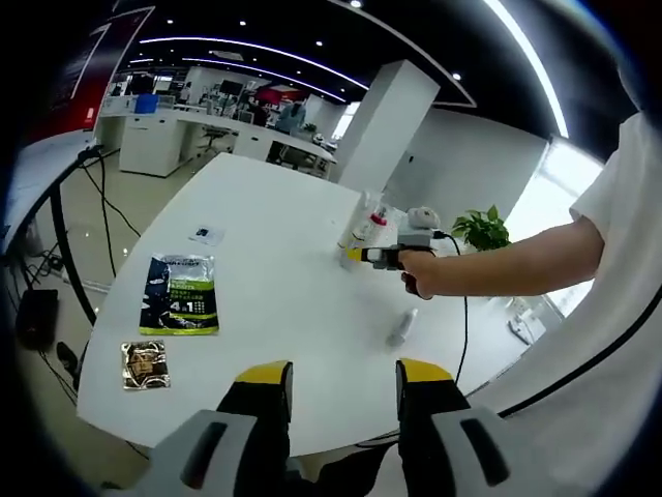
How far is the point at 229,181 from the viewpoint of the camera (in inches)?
24.14

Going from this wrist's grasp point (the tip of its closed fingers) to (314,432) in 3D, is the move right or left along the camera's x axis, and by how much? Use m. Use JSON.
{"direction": "left", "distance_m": 0.027}

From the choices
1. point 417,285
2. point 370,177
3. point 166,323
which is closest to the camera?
point 166,323

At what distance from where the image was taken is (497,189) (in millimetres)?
2141

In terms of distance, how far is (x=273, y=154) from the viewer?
10.319ft

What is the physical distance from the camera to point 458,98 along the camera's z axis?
238.8 cm

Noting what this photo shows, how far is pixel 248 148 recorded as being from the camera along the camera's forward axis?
193.8cm

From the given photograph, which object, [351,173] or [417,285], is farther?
[351,173]

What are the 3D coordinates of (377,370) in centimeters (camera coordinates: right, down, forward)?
(5.5, 16.6, 30.5)

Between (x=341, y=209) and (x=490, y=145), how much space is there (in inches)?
111.90

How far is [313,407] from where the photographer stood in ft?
0.712

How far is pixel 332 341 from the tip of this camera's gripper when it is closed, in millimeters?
206

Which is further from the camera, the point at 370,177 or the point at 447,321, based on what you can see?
the point at 370,177

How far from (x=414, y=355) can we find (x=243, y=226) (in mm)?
446

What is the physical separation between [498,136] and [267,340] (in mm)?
3449

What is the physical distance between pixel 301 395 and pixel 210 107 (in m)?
4.175

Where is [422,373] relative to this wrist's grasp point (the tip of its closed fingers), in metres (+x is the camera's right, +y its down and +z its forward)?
(0.041, 0.001, -0.036)

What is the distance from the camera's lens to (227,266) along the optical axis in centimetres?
33.6

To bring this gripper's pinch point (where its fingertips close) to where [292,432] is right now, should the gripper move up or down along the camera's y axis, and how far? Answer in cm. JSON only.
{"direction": "down", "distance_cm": 13.3}

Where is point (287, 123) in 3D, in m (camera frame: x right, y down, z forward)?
(-1.005, -2.572, 3.395)

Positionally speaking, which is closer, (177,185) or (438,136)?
(177,185)

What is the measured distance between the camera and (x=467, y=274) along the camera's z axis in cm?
29.0

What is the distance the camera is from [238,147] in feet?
6.214

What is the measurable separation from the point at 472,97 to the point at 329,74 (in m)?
3.952

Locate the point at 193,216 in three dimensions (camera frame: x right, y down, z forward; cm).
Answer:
(-32.2, -9.9, 39.3)

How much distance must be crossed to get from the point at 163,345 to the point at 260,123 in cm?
448.0

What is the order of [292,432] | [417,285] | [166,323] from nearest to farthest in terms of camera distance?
[292,432] < [166,323] < [417,285]
